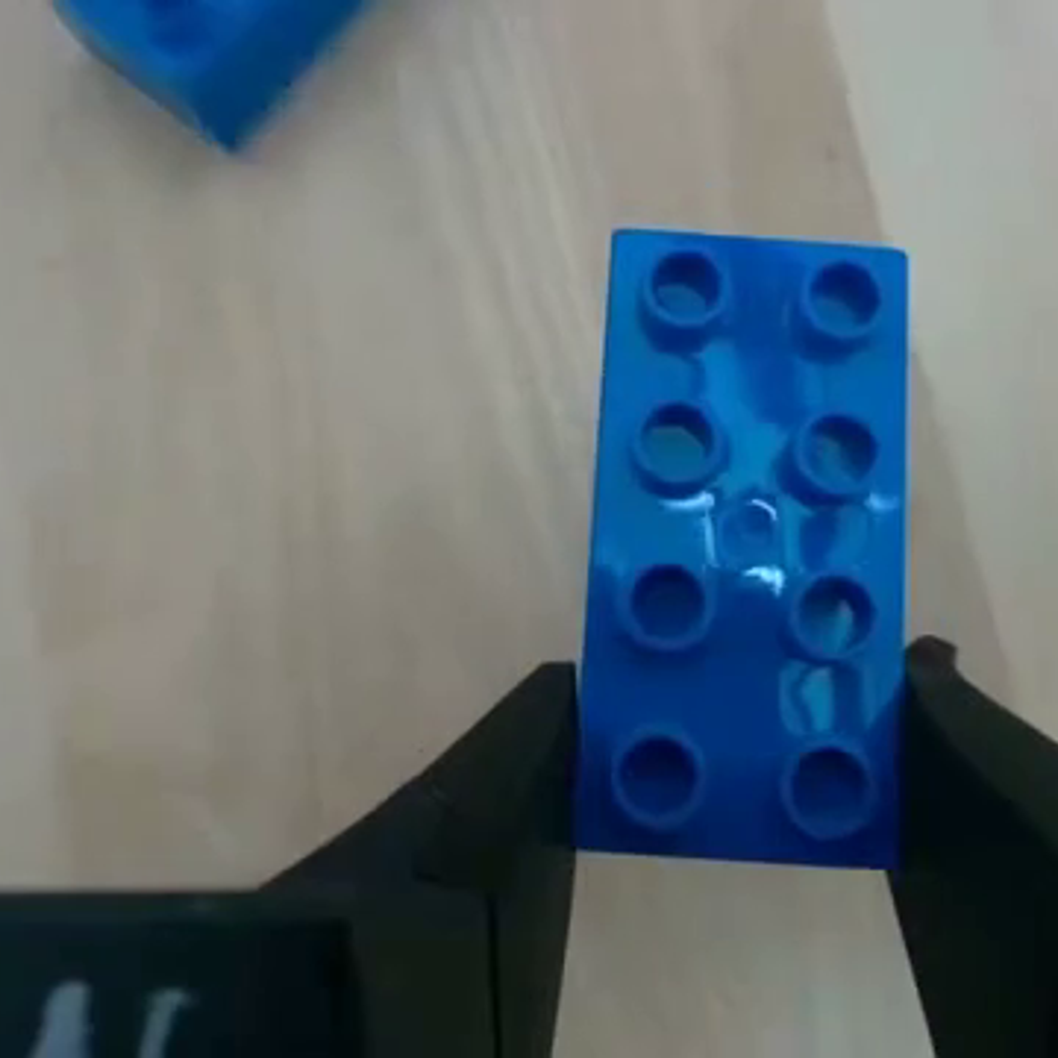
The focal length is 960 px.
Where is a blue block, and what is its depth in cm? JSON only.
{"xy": [753, 545], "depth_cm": 9.2}
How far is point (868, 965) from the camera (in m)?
0.130
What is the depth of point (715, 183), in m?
0.149
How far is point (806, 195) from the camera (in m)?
0.149
